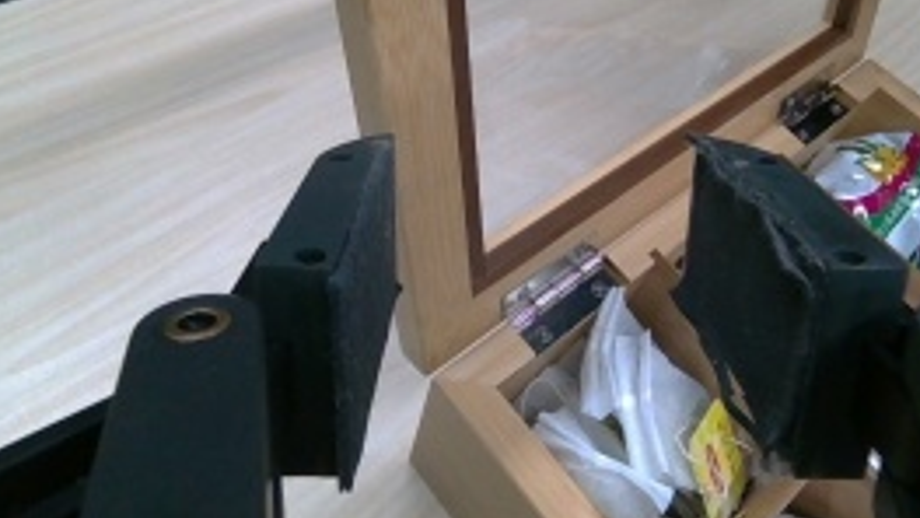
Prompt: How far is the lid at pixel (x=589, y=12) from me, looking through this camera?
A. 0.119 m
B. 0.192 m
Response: B.

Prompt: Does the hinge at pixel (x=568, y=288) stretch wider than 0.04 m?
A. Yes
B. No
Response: B.

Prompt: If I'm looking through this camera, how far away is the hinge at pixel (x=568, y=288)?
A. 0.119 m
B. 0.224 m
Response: B.

